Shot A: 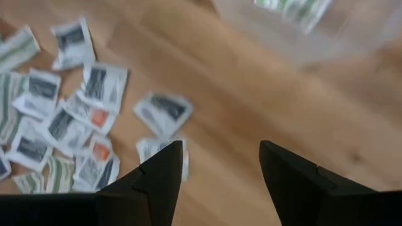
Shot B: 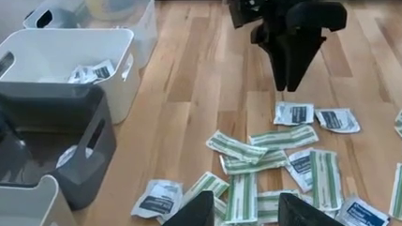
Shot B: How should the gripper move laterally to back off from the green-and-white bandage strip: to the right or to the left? Left
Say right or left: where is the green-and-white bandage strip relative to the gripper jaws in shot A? Left
